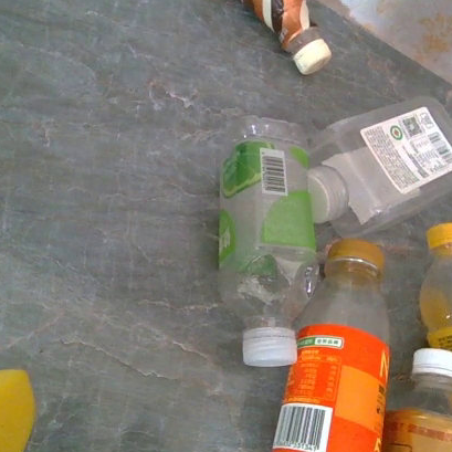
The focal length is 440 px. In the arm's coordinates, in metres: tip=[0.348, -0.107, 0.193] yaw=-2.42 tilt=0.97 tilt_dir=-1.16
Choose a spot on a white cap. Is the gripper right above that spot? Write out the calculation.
White cap: pixel (270, 346)
Going straight down, the gripper lands at: (120, 412)
Error right in the picture ≈ 0.074 m
Error up in the picture ≈ 0.035 m
Picture right, in the arm's axes = (cos(yaw), sin(yaw)) = (cos(-2.42), sin(-2.42)) = (-0.751, -0.661)
Picture up, in the arm's axes = (-sin(yaw), cos(yaw)) = (0.661, -0.751)
Move = error right × picture right + error up × picture up = 0.074 × (-0.751, -0.661) + 0.035 × (0.661, -0.751) = (-0.032, -0.075) m
Goal = tip + move = (0.348, -0.107) + (-0.032, -0.075) = (0.316, -0.182) m
Distance to move = √((-0.032)² + (-0.075)²) = 0.082 m
Lined up (within 0.02 m)? 0.082 ≥ 0.02, so no
